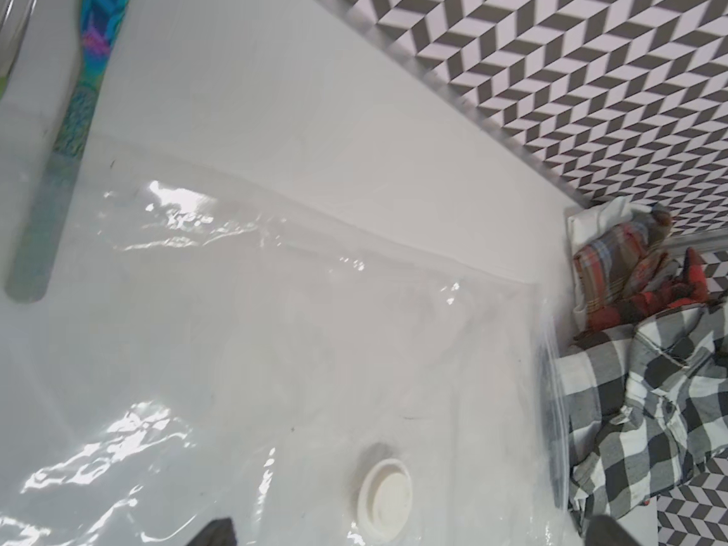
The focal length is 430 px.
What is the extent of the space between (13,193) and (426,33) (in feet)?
1.10

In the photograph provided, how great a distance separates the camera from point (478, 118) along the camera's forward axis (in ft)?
1.66

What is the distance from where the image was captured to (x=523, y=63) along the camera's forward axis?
412mm

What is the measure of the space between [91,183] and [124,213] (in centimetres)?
2.2

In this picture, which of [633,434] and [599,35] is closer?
[599,35]

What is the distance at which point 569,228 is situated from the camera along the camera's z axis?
0.67 meters

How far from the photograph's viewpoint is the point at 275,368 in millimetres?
303

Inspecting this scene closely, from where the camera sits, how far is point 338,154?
37.4 centimetres

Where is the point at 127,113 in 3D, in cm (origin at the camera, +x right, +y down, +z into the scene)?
(-14.6, -9.2, 26.1)

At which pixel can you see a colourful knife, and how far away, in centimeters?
[94,43], 24.5 centimeters

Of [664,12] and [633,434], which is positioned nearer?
[664,12]

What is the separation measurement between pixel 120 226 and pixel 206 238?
0.167 feet

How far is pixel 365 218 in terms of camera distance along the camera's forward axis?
0.39m

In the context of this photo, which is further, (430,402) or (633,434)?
(633,434)

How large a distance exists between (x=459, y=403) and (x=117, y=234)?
343 mm

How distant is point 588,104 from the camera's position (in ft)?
1.54

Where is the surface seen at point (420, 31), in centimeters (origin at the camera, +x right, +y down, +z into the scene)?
(5.1, -20.5, 38.2)

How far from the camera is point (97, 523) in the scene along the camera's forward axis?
0.22 meters
